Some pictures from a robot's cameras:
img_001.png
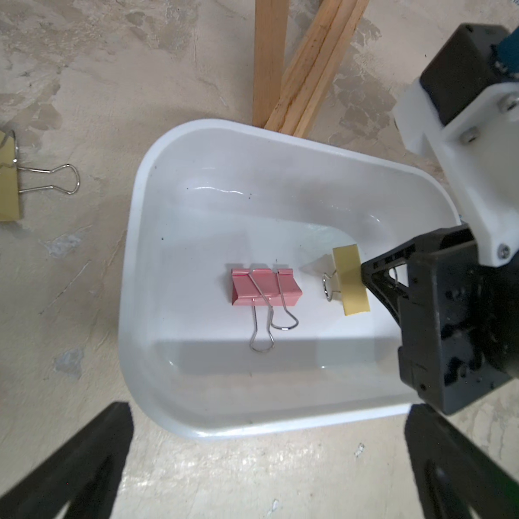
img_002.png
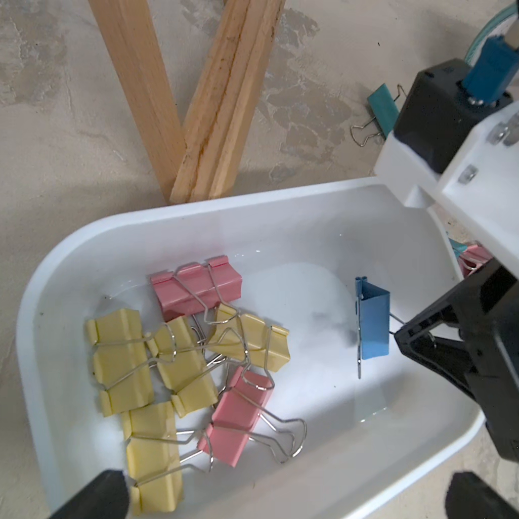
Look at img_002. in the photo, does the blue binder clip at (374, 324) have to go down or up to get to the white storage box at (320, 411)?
down
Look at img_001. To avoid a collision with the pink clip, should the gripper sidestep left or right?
right
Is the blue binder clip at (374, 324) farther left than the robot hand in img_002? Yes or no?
no
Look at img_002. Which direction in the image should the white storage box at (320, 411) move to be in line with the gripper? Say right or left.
left
